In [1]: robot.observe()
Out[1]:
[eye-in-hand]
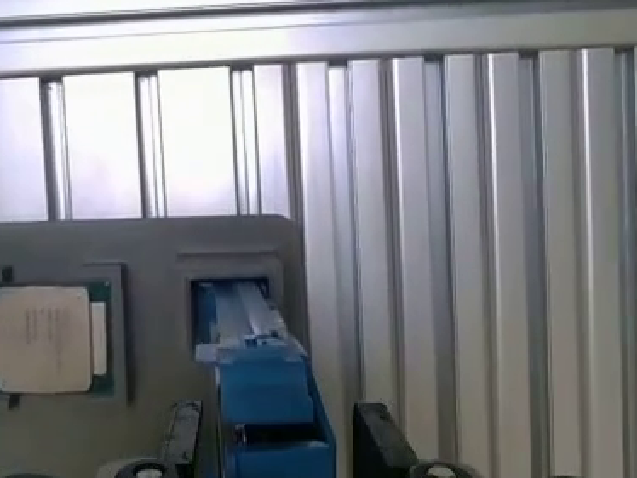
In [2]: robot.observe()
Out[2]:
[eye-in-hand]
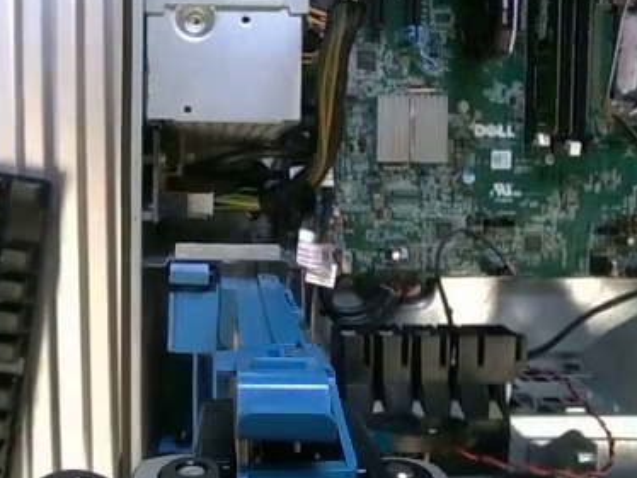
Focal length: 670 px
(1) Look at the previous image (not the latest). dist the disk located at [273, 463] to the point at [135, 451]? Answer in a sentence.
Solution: That's roughly 16.9 centimetres.
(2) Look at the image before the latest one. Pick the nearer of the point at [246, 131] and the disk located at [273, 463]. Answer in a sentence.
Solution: I'd say the disk located at [273, 463].
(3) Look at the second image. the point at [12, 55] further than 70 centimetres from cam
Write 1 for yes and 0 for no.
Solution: 0
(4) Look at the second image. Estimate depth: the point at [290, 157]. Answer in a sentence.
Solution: The camera is 34.6 centimetres from the point at [290, 157].
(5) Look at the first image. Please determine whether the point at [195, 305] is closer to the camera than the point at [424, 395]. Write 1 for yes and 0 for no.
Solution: 1
